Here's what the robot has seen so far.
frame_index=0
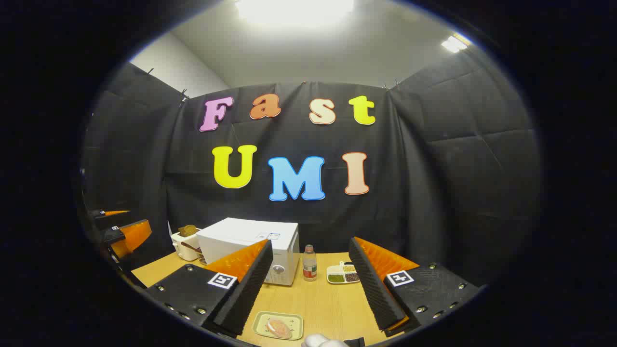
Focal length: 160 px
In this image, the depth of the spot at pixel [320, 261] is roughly 692 millimeters.
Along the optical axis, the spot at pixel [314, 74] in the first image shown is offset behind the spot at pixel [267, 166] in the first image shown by 954 millimeters.
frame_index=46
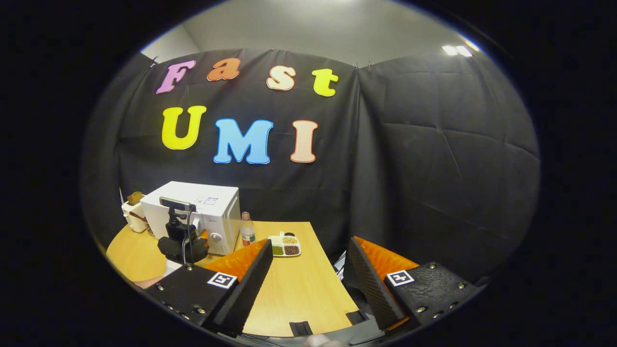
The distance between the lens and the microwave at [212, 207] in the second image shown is 459 millimeters.
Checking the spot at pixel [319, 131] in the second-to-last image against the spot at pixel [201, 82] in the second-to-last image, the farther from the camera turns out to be the spot at pixel [201, 82] in the second-to-last image.
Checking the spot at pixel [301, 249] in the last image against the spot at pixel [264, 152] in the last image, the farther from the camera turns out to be the spot at pixel [264, 152] in the last image.
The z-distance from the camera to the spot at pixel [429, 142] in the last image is 492 millimeters.
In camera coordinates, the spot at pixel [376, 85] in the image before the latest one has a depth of 1089 millimeters.
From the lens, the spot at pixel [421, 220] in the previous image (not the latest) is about 644 millimeters away.
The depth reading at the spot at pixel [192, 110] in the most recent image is 660 millimeters.
